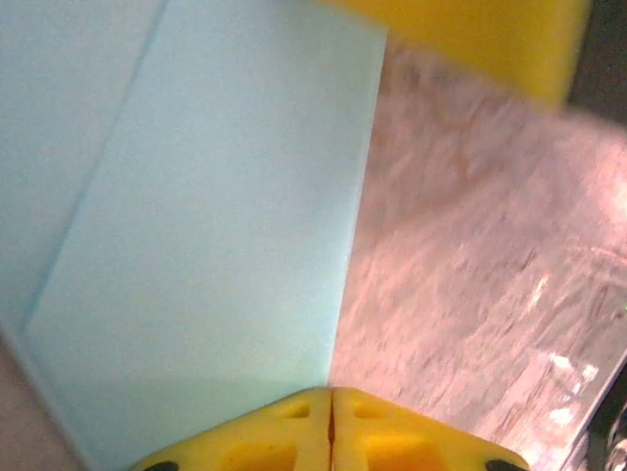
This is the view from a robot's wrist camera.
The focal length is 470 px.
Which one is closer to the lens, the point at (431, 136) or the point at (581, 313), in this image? The point at (431, 136)
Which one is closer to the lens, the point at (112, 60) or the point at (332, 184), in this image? The point at (112, 60)
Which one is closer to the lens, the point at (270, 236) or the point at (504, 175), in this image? The point at (270, 236)
